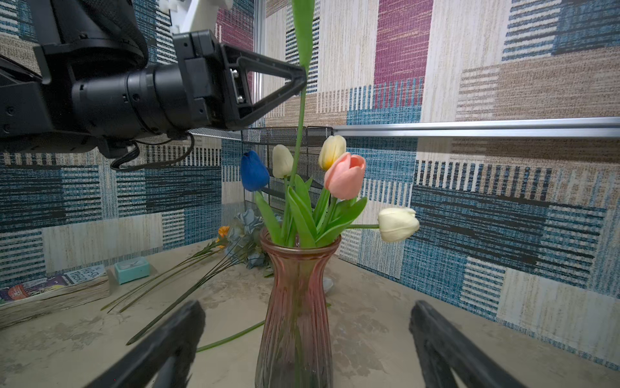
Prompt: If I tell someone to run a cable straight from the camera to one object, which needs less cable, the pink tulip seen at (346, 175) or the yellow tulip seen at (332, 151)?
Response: the pink tulip

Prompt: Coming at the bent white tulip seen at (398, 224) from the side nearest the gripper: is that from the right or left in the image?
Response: left

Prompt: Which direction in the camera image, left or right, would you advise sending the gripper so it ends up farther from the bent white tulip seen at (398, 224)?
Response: left

